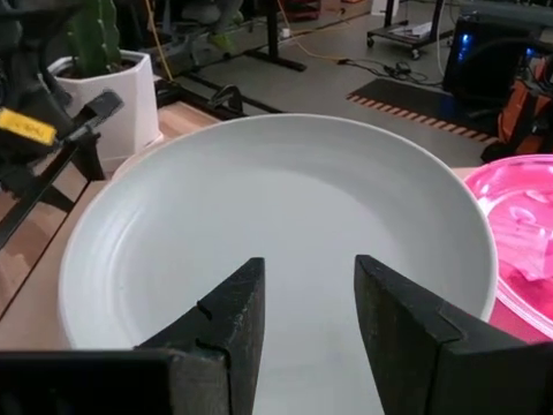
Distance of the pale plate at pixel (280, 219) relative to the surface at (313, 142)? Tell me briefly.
Close to 5.9 cm.
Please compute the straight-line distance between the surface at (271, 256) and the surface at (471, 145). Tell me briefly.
About 242.9 cm apart.
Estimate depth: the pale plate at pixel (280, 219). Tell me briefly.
Estimated at 21.0 cm.
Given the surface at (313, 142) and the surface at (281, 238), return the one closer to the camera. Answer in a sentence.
That's the surface at (281, 238).
